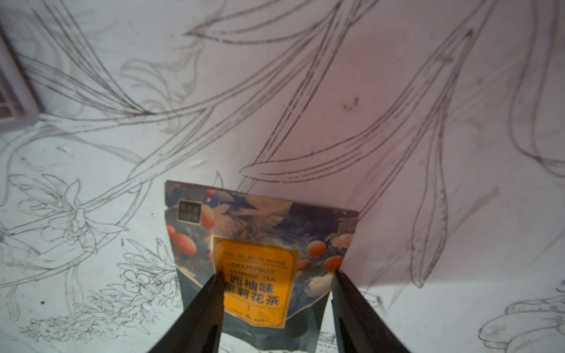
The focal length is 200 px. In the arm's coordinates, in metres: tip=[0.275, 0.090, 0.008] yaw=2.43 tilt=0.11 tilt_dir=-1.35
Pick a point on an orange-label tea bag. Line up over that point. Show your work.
Orange-label tea bag: at (257, 267)
Spot straight below the gripper: (278, 286)
Offset right in the picture ~ -0.010 m
Offset up in the picture ~ 0.011 m
Picture right, in the arm's axes = (cos(yaw), sin(yaw)) = (cos(2.43), sin(2.43)) = (-0.757, 0.653)
Picture up, in the arm's axes = (-sin(yaw), cos(yaw)) = (-0.653, -0.757)
Move = offset right * picture right + offset up * picture up = -0.010 * (-0.757, 0.653) + 0.011 * (-0.653, -0.757) = (0.000, -0.015) m
New position = tip + move = (0.275, 0.090) + (0.000, -0.015) = (0.275, 0.075) m
Distance to move = sqrt(0.000**2 + (-0.015)**2) = 0.015 m
Already lined up (within 0.02 m)? 0.015 < 0.02, so yes
